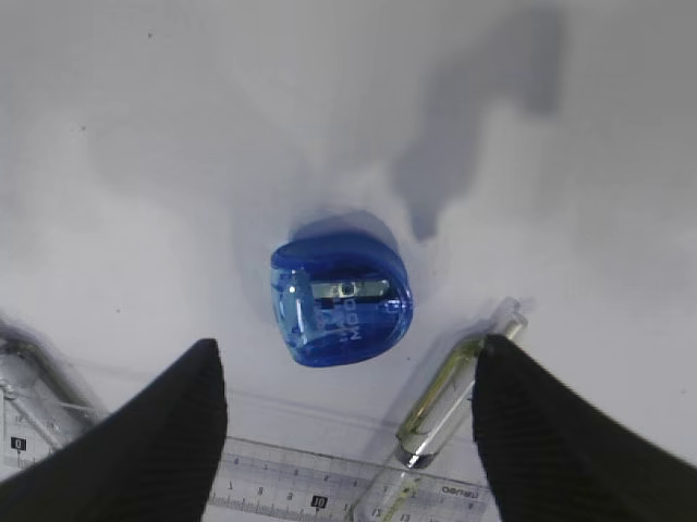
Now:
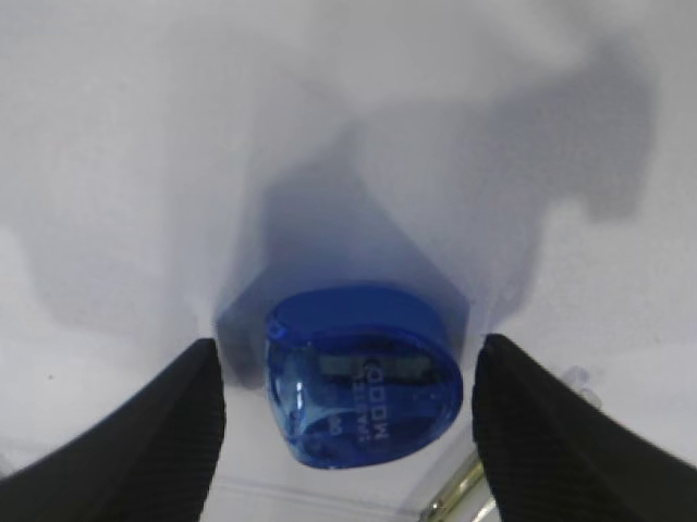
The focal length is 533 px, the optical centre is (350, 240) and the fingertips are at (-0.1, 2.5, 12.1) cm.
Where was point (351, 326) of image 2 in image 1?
[331, 257]
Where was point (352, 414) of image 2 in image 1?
[334, 326]
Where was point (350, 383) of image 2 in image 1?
[332, 303]
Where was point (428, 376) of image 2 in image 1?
[388, 295]
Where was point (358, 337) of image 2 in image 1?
[337, 263]
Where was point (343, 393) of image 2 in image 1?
[328, 311]
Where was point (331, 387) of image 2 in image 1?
[319, 306]
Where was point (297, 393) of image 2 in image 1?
[297, 311]
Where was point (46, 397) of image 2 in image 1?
[114, 326]
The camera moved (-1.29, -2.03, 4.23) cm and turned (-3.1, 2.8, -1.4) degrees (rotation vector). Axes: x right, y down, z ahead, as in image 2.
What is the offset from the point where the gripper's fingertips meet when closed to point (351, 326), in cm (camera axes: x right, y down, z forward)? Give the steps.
Match in image 1: (331, 257)
Lens distortion: small
Without the rotation = (331, 257) rotated by (3.1, -2.8, 1.4) degrees = (305, 227)
Disparity in y = 227 − 326 = -99 px
Pixels from centre = 227 − 240 = -13 px
Depth = (focal length × move down − pixels from centre × move ahead) / disparity = (533 × (-2.03) − (-13) × 4.23) / (-99) = (-1081.99 − (-54.99)) / (-99) = -1027 / (-99) = 10.4 cm
Right of the camera = (x − centre x) × depth / focal length = (351 − 350) × 10.4 / 533 = 0.0 cm
Down from the camera = (y − centre y) × depth / focal length = (326 − 240) × 10.4 / 533 = 1.7 cm
Offset = (right, down, depth) − fingertips = (0.0, 1.7, 10.4) − (-0.1, 2.5, 12.1) = (0.1, -0.8, -1.7) cm
Would the fingertips close on that exact spot? maybe
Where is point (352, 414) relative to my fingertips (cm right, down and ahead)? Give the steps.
Match in image 1: (334, 326)
Lens distortion: small
Without the rotation = (334, 326) rotated by (3.1, -2.8, 1.4) degrees = (306, 296)
Disparity in y = 296 − 414 = -118 px
Pixels from centre = 296 − 240 = 56 px
Depth = (focal length × move down − pixels from centre × move ahead) / disparity = (533 × (-2.03) − 56 × 4.23) / (-118) = (-1081.99 − 236.88) / (-118) = -1318.87 / (-118) = 11.2 cm
Right of the camera = (x − centre x) × depth / focal length = (352 − 350) × 11.2 / 533 = 0.0 cm
Down from the camera = (y − centre y) × depth / focal length = (414 − 240) × 11.2 / 533 = 3.7 cm
Offset = (right, down, depth) − fingertips = (0.0, 3.7, 11.2) − (-0.1, 2.5, 12.1) = (0.1, 1.2, -0.9) cm
Would the fingertips close on that exact spot? yes
